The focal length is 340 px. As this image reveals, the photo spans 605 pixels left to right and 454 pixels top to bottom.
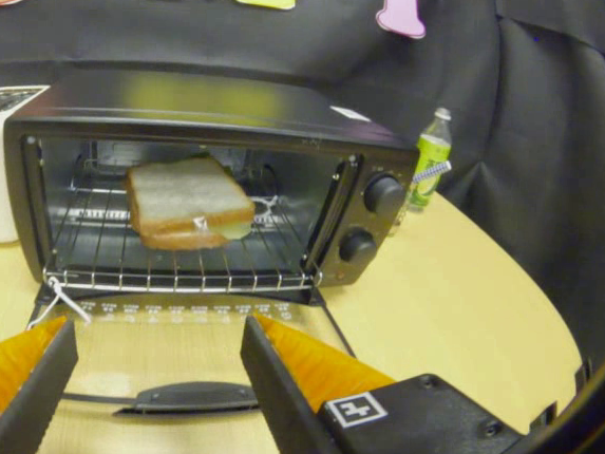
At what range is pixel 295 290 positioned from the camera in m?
0.327

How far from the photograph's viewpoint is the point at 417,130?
2.834 ft

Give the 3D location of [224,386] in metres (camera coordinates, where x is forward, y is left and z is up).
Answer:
(0.218, 0.044, -0.134)

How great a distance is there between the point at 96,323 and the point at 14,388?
0.605 feet

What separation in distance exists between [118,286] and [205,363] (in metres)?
0.100

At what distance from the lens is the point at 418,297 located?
0.393 metres

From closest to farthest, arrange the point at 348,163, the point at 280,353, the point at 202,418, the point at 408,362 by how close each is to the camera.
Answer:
the point at 280,353 → the point at 202,418 → the point at 348,163 → the point at 408,362

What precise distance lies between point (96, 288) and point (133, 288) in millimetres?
31

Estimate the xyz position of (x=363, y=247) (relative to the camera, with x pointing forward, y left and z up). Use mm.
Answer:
(302, -56, -21)

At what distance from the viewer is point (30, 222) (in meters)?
0.184

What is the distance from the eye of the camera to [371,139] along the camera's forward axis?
0.849 feet

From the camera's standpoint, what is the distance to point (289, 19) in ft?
1.937

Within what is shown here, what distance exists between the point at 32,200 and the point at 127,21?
52.1 cm

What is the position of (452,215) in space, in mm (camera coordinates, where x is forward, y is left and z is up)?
(622, -306, 14)

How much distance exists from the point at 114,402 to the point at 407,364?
0.255 metres

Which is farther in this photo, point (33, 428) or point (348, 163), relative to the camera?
point (348, 163)

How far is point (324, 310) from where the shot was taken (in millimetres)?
328

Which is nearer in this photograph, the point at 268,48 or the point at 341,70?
the point at 268,48

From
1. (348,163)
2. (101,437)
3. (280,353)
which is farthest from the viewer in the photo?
(348,163)

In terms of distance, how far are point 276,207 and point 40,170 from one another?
254 millimetres

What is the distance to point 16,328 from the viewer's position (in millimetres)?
186

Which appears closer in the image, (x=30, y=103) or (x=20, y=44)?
(x=30, y=103)

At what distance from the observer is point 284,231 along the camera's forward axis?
366 millimetres
